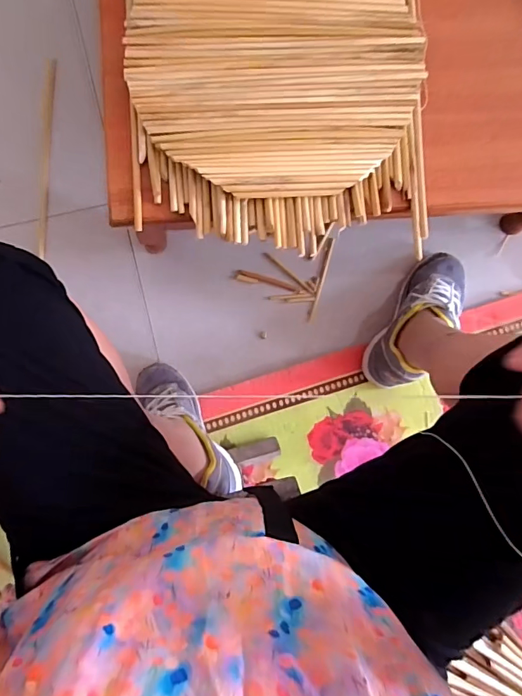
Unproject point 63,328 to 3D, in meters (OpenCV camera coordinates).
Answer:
(-0.197, -0.019, 0.412)

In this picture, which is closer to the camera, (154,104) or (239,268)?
(154,104)

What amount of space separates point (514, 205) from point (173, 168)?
1.438 ft

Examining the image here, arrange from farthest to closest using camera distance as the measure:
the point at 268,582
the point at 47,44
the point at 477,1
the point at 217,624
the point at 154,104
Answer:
1. the point at 47,44
2. the point at 477,1
3. the point at 154,104
4. the point at 268,582
5. the point at 217,624

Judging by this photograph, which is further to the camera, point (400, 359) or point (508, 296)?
point (508, 296)

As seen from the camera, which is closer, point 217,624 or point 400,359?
point 217,624

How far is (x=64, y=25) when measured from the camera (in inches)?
28.33

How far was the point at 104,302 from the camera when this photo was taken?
0.776 meters

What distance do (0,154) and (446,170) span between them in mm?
694

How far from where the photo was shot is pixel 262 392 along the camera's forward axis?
2.406 ft

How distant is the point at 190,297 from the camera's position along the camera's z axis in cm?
73.2

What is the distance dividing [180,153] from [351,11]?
0.273 metres

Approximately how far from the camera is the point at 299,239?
522mm

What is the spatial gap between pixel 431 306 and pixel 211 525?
490 millimetres

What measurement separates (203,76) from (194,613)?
1.752ft

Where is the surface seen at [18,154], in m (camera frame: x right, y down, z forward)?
(-0.417, -0.330, 0.697)

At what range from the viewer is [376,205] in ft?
1.762

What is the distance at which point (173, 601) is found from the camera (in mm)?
269

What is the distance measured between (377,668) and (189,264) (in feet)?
1.967

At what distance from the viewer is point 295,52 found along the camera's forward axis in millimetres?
512

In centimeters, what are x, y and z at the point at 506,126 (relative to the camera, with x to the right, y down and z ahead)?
(29.5, -27.2, 56.3)

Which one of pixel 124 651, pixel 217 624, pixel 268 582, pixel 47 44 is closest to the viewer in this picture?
pixel 124 651

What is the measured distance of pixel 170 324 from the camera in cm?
73.2
